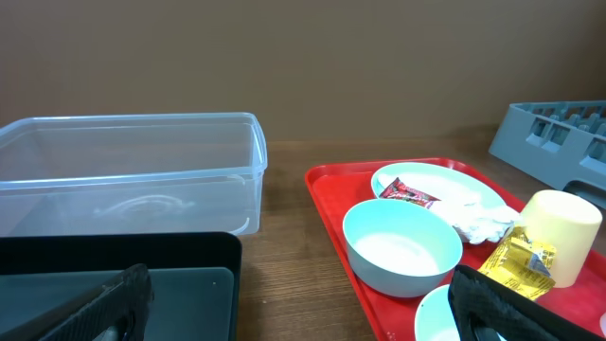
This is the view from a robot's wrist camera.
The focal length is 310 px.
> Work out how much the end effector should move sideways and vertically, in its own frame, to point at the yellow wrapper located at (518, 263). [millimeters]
Aligning the claw with the yellow wrapper located at (518, 263) in the tool frame takes 217 millimeters to the right and 146 millimeters down.
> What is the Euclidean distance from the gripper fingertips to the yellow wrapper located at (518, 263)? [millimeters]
The yellow wrapper located at (518, 263) is located 309 millimeters from the end effector's fingertips.
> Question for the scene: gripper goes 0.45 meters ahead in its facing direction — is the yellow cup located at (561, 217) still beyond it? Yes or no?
no
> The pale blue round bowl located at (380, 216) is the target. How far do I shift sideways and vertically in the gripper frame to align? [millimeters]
To center the pale blue round bowl located at (380, 216) on the tool axis, the gripper moves 92 millimeters to the right and 137 millimeters down.
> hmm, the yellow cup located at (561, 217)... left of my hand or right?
From the hand's current position, the yellow cup located at (561, 217) is to the right.
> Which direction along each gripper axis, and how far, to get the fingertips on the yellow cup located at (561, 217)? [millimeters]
The fingertips will meet the yellow cup located at (561, 217) after a gripper-frame move of 255 millimeters to the right, 101 millimeters down and 180 millimeters forward.
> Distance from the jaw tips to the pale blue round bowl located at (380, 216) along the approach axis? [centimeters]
The axial distance from the jaws to the pale blue round bowl located at (380, 216) is 23.6 centimeters.
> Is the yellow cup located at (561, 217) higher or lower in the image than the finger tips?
The yellow cup located at (561, 217) is higher in the image.
